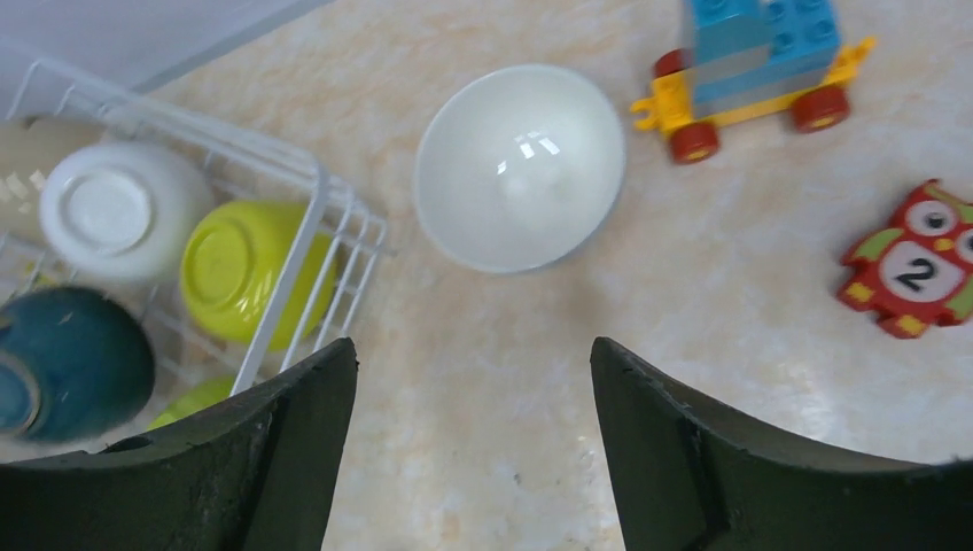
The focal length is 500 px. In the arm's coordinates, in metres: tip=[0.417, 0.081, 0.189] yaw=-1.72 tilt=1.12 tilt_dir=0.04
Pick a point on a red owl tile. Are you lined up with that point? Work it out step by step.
Red owl tile: at (911, 258)
Spot straight below the gripper: (582, 367)
Gap right in the picture: about 0.166 m
Gap up in the picture: about 0.048 m
Picture right, in the arm's axes = (cos(yaw), sin(yaw)) = (cos(-1.72), sin(-1.72)) = (-0.149, -0.989)
Picture up, in the arm's axes = (-sin(yaw), cos(yaw)) = (0.989, -0.149)
Move = gap right * picture right + gap up * picture up = 0.166 * (-0.149, -0.989) + 0.048 * (0.989, -0.149) = (0.023, -0.171) m
Target = tip + move = (0.417, 0.081) + (0.023, -0.171) = (0.440, -0.090) m
Length of the move = sqrt(0.023^2 + (-0.171)^2) = 0.173 m
Lined up (within 0.02 m)? 0.173 >= 0.02, so no
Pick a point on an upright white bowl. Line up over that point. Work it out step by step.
Upright white bowl: at (519, 168)
Spot straight below the gripper: (582, 367)
Gap right in the picture: about -0.031 m
Gap up in the picture: about 0.127 m
Picture right, in the arm's axes = (cos(yaw), sin(yaw)) = (cos(-1.72), sin(-1.72)) = (-0.149, -0.989)
Picture up, in the arm's axes = (-sin(yaw), cos(yaw)) = (0.989, -0.149)
Move = gap right * picture right + gap up * picture up = -0.031 * (-0.149, -0.989) + 0.127 * (0.989, -0.149) = (0.130, 0.012) m
Target = tip + move = (0.417, 0.081) + (0.130, 0.012) = (0.547, 0.093) m
Length of the move = sqrt(0.130^2 + 0.012^2) = 0.131 m
Lined up before moving (within 0.02 m)? 0.131 >= 0.02, so no
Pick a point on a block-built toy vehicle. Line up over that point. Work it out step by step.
Block-built toy vehicle: at (752, 63)
Spot straight below the gripper: (582, 367)
Gap right in the picture: about 0.098 m
Gap up in the picture: about 0.132 m
Picture right, in the arm's axes = (cos(yaw), sin(yaw)) = (cos(-1.72), sin(-1.72)) = (-0.149, -0.989)
Picture up, in the arm's axes = (-sin(yaw), cos(yaw)) = (0.989, -0.149)
Move = gap right * picture right + gap up * picture up = 0.098 * (-0.149, -0.989) + 0.132 * (0.989, -0.149) = (0.116, -0.117) m
Target = tip + move = (0.417, 0.081) + (0.116, -0.117) = (0.533, -0.036) m
Length of the move = sqrt(0.116^2 + (-0.117)^2) = 0.165 m
Lined up before moving (within 0.02 m)? 0.165 >= 0.02, so no
